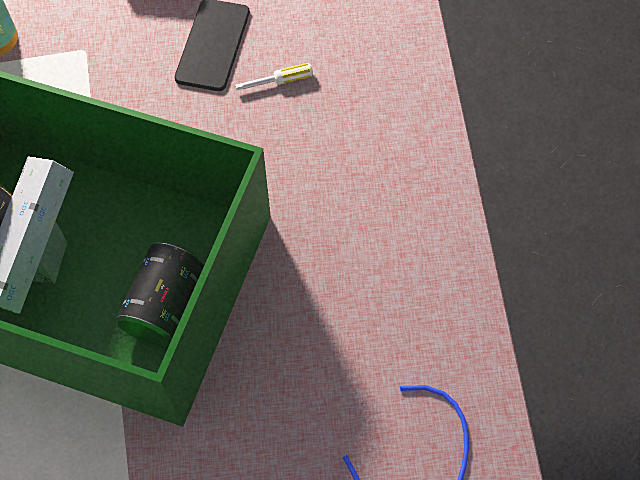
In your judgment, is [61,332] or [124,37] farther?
[124,37]

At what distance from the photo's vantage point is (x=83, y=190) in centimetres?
125.2

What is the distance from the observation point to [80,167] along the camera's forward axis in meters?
1.268

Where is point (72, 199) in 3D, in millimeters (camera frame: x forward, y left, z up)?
(1246, 331, 54)

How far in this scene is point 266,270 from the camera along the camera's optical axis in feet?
3.942

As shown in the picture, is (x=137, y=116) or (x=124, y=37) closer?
(x=137, y=116)

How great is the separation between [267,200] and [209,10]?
364 mm

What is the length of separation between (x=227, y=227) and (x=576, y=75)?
5.423ft

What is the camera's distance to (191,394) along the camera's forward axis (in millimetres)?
1101

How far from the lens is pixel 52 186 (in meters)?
1.120

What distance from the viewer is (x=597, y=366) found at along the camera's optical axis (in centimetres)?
208.0

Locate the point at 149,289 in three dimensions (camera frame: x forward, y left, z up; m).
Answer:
(1.106, 0.203, -0.059)

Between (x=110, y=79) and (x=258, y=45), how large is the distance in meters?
0.220

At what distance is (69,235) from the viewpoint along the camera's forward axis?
122.2cm

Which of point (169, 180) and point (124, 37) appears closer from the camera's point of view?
point (169, 180)

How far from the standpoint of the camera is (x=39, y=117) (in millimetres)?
1192

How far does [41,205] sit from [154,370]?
0.790 feet
